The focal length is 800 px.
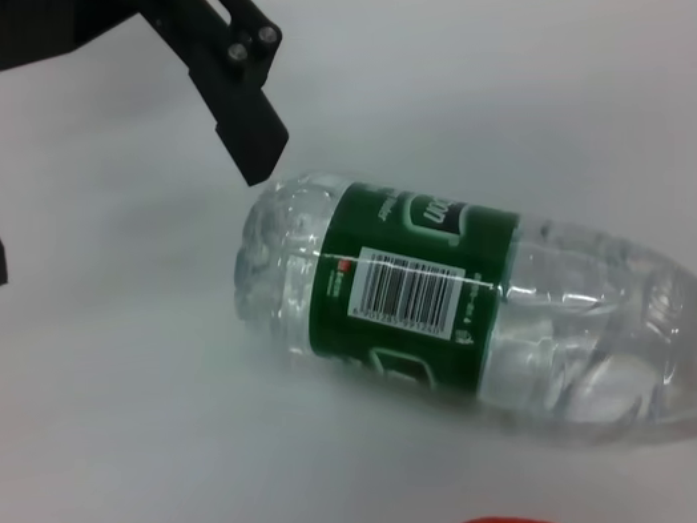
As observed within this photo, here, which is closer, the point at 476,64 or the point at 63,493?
the point at 63,493

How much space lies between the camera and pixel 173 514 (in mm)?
261

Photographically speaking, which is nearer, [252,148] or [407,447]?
[252,148]

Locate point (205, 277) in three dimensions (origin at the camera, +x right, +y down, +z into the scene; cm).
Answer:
(-5.5, 0.6, 30.8)

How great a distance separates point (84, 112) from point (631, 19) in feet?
0.798

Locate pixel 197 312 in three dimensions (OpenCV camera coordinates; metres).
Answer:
(-0.056, 0.019, 0.300)

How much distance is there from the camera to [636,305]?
231mm

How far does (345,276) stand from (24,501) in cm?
13.5

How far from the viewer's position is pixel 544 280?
9.08 inches

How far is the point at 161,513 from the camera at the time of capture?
26.1cm

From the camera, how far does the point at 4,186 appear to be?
1.118ft

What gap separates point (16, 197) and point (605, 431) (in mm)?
248

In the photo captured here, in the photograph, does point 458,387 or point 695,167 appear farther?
point 695,167

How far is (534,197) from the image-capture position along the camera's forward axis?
314mm

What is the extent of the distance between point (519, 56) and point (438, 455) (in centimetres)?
18.3

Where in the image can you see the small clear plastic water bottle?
[487,328]

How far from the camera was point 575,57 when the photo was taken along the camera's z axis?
1.148 ft

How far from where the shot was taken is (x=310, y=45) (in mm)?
369
